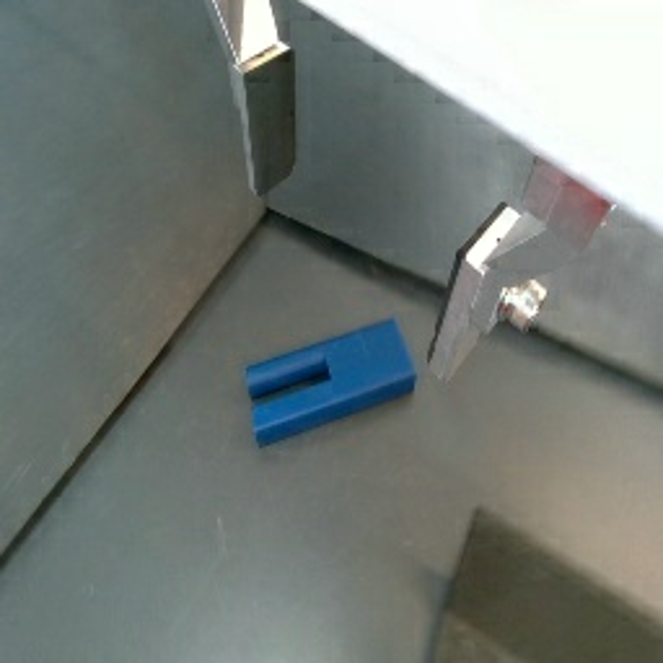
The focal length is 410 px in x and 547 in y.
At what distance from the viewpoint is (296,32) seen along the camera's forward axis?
319mm

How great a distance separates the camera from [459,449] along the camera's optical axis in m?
0.235

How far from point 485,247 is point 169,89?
262 millimetres

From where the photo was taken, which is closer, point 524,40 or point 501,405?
point 524,40

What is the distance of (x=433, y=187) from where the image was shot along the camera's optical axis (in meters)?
0.284

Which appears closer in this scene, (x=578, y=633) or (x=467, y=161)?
(x=578, y=633)

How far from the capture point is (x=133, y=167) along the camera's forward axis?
0.269m

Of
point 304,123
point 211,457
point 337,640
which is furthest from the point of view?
point 304,123

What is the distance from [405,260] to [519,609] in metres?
0.177

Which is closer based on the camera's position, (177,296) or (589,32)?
(589,32)

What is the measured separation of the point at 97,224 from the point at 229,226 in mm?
92

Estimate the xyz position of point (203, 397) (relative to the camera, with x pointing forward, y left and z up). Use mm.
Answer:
(260, 77, -31)

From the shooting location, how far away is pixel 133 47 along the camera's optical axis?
10.86 inches

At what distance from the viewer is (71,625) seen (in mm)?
199

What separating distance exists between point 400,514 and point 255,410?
0.303 feet

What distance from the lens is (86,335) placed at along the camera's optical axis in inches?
9.59

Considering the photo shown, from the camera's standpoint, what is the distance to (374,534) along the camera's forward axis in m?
0.214

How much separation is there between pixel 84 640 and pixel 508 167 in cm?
31.6

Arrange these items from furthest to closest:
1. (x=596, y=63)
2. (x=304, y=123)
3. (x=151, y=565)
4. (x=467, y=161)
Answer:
(x=304, y=123), (x=467, y=161), (x=151, y=565), (x=596, y=63)

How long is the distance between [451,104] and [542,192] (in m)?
0.211

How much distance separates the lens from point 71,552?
21.6cm

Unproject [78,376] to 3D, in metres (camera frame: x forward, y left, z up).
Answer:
(0.239, 0.145, -0.019)

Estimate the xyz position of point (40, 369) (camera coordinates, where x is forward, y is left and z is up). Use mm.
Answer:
(227, 161, -15)
